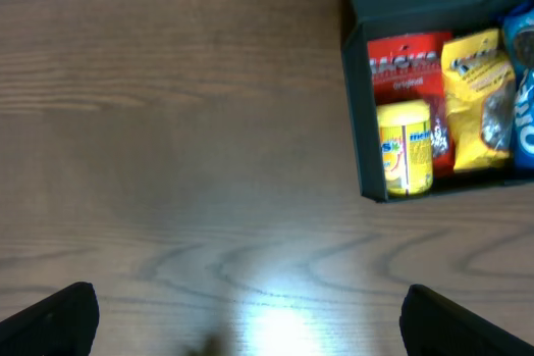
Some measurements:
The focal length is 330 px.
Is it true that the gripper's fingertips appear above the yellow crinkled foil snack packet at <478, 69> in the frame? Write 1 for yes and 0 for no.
0

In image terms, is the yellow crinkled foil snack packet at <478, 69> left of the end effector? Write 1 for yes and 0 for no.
0

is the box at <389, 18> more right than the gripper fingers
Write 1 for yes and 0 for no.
1

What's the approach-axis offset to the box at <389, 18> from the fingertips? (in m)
roughly 0.291 metres

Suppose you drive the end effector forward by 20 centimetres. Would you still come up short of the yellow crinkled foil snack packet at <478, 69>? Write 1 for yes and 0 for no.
1

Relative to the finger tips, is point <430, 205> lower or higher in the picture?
higher

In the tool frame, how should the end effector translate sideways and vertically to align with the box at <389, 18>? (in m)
right by 0.141 metres / up by 0.075 metres

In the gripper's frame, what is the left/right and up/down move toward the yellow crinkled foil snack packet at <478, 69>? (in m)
right by 0.245 metres / up by 0.028 metres

